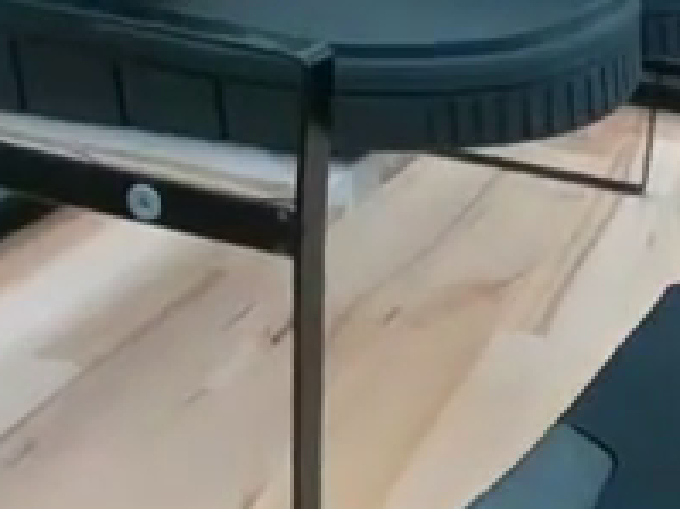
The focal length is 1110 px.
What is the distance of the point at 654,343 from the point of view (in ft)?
0.285

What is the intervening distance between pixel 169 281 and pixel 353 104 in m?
0.289

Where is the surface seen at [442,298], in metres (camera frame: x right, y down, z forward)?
(0.047, 0.020, 0.501)

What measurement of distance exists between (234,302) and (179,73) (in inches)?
10.31

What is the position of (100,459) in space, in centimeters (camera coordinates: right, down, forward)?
(-7.5, 6.6, 40.4)

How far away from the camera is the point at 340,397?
1.425 feet

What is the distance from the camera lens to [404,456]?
0.402 m

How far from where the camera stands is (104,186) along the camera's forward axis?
0.250 m

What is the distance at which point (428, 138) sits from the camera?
239 mm

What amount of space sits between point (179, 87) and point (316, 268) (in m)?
0.048

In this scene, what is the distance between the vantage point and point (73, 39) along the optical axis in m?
0.248

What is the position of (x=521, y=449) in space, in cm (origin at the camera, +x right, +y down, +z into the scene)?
(6.6, 7.0, 40.4)

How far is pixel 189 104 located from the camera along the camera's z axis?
0.245m

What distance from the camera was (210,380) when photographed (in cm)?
44.5

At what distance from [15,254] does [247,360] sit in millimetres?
137

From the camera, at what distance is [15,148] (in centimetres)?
25.6
